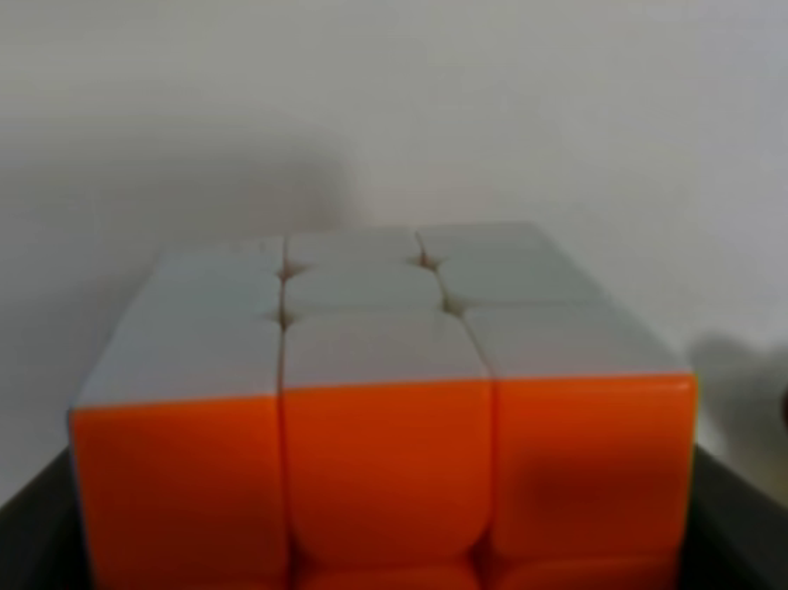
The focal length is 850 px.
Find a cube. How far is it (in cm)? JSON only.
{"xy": [386, 392], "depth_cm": 7.3}
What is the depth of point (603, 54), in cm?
16.2
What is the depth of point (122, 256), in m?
0.17
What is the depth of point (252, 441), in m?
0.07
